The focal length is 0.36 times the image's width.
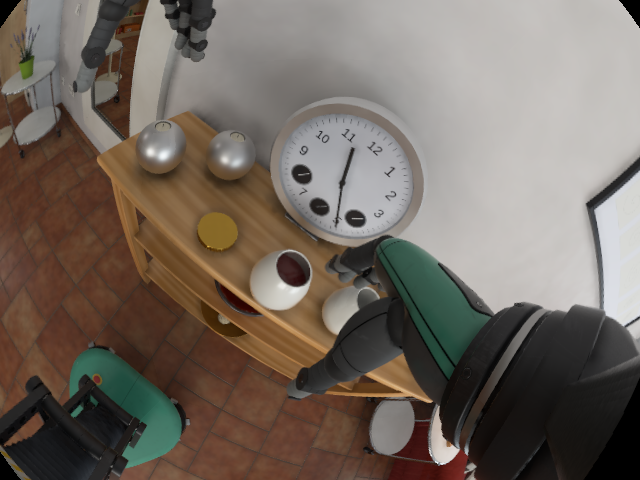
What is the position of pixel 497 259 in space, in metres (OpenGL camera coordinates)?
(0.540, -0.059, -0.558)

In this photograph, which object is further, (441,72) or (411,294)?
(441,72)

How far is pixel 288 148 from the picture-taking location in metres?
0.472

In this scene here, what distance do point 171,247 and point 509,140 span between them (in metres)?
1.026

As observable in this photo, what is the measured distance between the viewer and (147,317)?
0.926m

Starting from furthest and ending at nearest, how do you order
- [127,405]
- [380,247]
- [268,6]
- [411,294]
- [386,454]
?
[386,454] → [127,405] → [268,6] → [380,247] → [411,294]

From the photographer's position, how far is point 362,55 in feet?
1.231

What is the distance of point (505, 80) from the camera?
0.283m

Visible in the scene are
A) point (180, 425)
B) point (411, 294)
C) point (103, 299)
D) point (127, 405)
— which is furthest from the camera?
point (103, 299)

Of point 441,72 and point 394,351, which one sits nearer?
point 394,351

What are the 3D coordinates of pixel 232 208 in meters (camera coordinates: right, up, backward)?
(-0.206, 0.074, -0.516)

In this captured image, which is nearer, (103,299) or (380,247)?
(380,247)

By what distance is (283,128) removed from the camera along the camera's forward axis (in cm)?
43.0

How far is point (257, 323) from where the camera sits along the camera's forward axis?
741 millimetres

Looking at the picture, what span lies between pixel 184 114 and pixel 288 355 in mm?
877

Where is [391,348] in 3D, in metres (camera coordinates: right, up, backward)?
(0.031, -0.046, -0.088)

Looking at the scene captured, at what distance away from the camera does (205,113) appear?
0.600 m

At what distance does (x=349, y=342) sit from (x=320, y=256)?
0.494 meters

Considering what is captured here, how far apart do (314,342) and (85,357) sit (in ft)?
3.152

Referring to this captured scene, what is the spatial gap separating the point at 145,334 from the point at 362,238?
115.7cm

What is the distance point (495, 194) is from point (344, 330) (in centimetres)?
57.1

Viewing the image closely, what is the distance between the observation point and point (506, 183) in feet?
1.383

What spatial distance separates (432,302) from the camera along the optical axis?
7.8 centimetres
